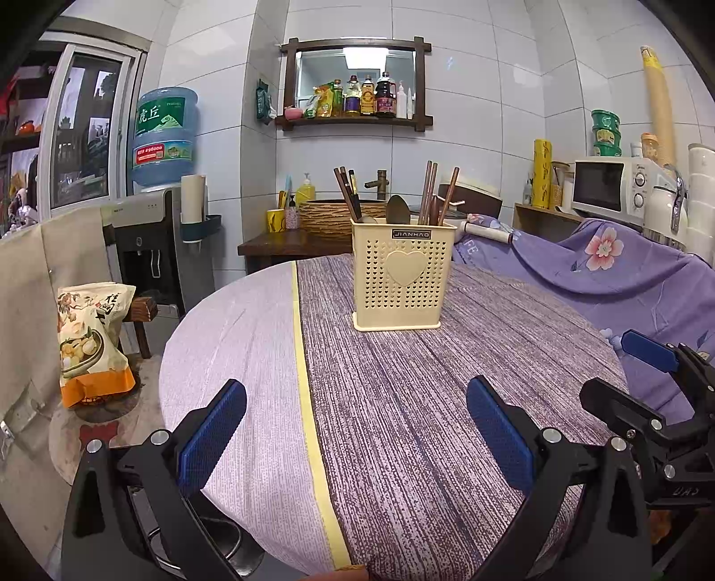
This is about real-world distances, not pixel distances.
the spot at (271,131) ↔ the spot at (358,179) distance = 508 millimetres.
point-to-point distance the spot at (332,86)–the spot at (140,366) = 1346 millimetres.
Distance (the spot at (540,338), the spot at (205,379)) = 481 millimetres.
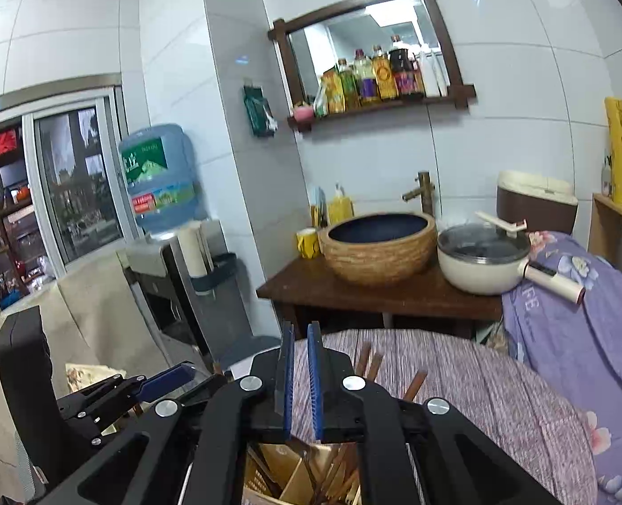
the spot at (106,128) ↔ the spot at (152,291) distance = 753 millimetres.
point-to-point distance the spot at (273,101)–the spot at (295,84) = 128 millimetres.
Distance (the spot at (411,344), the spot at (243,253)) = 700 millimetres.
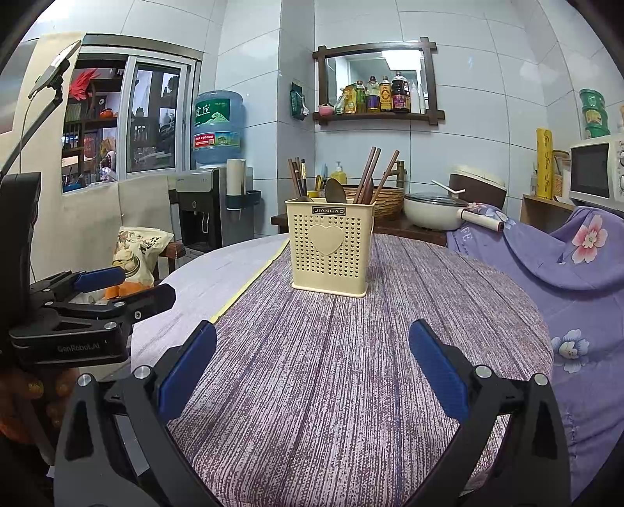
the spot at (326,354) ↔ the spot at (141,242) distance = 656 millimetres.
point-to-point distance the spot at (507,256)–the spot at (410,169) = 770 millimetres.
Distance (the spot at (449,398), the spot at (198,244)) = 1278 millimetres.
